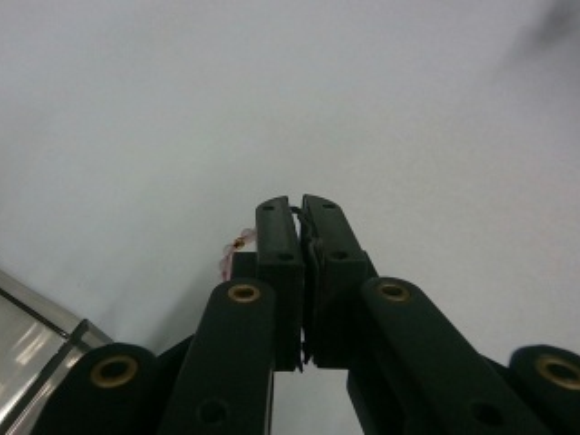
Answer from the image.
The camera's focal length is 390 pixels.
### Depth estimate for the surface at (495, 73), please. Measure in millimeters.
About 230 millimeters

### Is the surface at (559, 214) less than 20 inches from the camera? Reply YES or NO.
YES

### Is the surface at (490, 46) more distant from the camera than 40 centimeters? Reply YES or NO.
NO

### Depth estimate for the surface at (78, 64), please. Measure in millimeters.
About 209 millimeters

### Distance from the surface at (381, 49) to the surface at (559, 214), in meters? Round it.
About 0.13 meters

